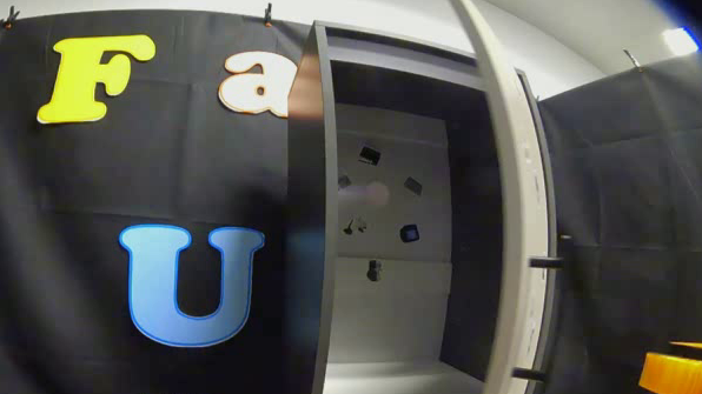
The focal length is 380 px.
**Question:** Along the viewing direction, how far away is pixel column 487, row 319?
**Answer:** ~66.1 centimeters.

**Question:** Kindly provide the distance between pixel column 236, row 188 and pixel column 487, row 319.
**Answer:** ~60.8 centimeters.

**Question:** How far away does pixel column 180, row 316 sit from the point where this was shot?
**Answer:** ~68.9 centimeters.

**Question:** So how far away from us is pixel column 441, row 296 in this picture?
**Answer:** ~80.2 centimeters.

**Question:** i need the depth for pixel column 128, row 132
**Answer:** ~72.5 centimeters.

